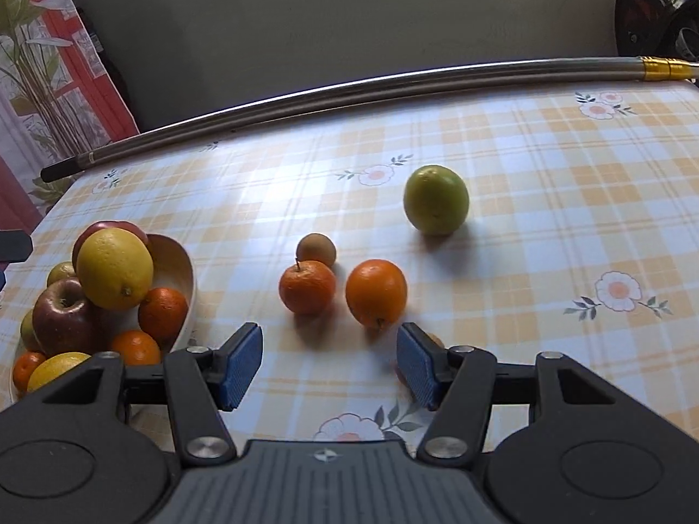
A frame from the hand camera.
To end up at the green fruit at pixel (435, 192), should the lemon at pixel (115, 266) be nudged left or right?

right

Which way along the image's horizontal axis does the green fruit at pixel (435, 192) need to go to meet the bowl at pixel (172, 266)? Reply with left or right.

left

Is the green fruit at pixel (435, 192) too wide to fit between the fingers when they open to 19 mm? Reply YES or NO.

YES

